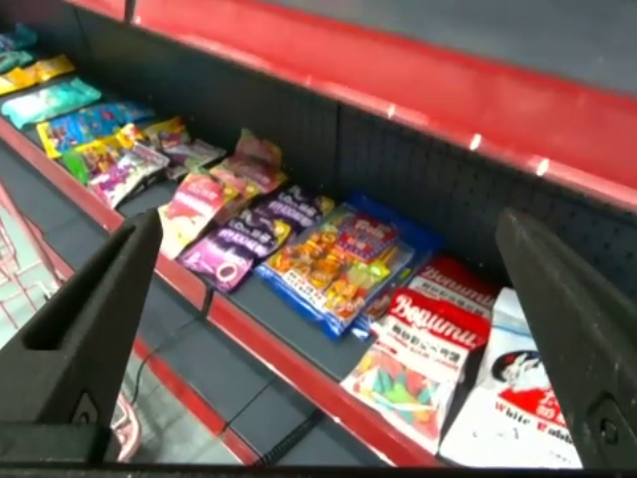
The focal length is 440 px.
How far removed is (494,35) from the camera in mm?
255

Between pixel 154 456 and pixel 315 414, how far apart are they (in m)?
0.394

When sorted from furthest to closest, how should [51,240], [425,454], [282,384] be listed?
[51,240], [282,384], [425,454]

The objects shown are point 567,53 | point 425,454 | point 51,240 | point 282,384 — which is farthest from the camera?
point 51,240

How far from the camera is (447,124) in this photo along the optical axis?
236 mm

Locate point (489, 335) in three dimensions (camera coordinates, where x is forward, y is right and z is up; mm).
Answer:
(552, 209, -119)

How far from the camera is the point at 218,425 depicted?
936 millimetres

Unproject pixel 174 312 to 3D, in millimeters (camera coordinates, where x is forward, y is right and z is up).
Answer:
(1098, -363, -187)

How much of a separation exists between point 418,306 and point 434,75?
1.288 feet

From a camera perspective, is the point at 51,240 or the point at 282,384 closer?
the point at 282,384

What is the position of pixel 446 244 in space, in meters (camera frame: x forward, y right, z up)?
(0.704, 0.201, -0.010)

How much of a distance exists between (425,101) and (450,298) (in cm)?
43.5

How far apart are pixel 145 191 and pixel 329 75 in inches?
25.38

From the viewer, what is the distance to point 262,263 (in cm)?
68.5

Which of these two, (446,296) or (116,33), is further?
(116,33)

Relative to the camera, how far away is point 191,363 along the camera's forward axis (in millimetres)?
1012

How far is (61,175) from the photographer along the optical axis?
0.860 metres

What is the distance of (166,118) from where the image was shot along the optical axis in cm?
103.8

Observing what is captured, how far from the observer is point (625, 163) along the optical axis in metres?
0.197

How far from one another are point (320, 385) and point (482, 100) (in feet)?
1.409

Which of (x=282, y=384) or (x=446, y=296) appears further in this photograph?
(x=282, y=384)

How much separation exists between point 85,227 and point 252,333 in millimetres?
913

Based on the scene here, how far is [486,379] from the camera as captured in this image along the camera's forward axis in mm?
522
